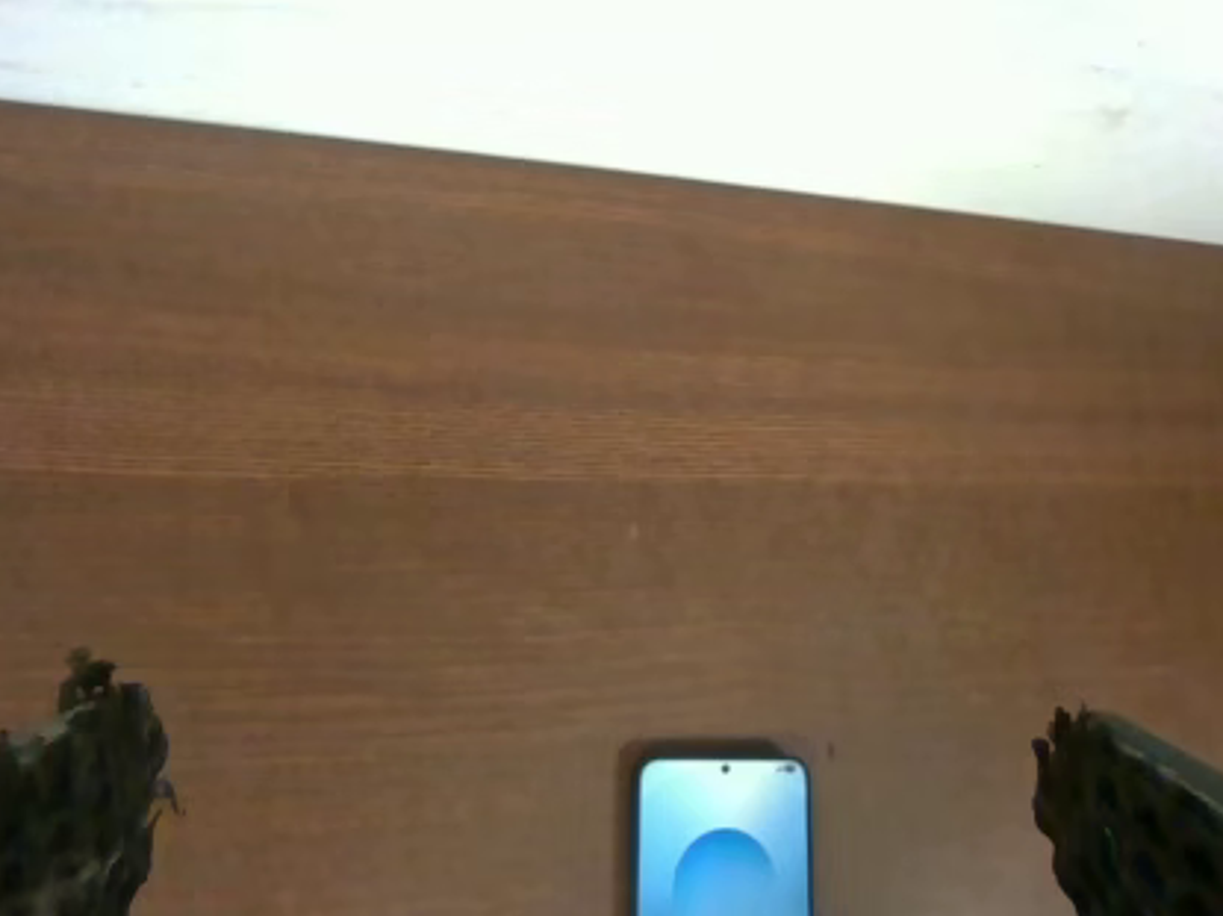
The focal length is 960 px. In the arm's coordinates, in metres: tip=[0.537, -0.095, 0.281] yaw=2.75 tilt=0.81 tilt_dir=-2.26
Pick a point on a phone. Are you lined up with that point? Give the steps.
Phone: pixel (720, 802)
Going straight down, the gripper lands at: (382, 731)
Error right in the image ≈ 0.134 m
Error up in the image ≈ -0.026 m
Image right, in the arm's axes = (cos(yaw), sin(yaw)) = (cos(2.75), sin(2.75)) = (-0.924, 0.382)
Image up, in the arm's axes = (-sin(yaw), cos(yaw)) = (-0.382, -0.924)
Move = error right · image right + error up · image up = 0.134 · (-0.924, 0.382) + (-0.026) · (-0.382, -0.924) = (-0.114, 0.075) m
New position = tip + move = (0.537, -0.095) + (-0.114, 0.075) = (0.423, -0.020) m
Distance to move = √((-0.114)² + 0.075²) = 0.136 m
Lined up (within 0.02 m)? 0.136 ≥ 0.02, so no
